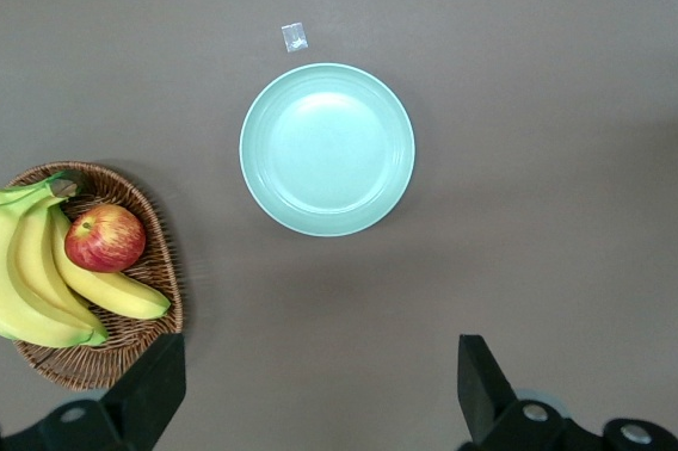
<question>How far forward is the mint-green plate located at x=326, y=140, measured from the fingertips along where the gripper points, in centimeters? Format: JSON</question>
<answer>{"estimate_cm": 38.4}</answer>
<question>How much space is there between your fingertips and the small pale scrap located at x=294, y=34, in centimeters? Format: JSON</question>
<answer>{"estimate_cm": 43.1}</answer>
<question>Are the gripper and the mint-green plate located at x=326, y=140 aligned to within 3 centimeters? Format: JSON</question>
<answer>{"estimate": false}</answer>
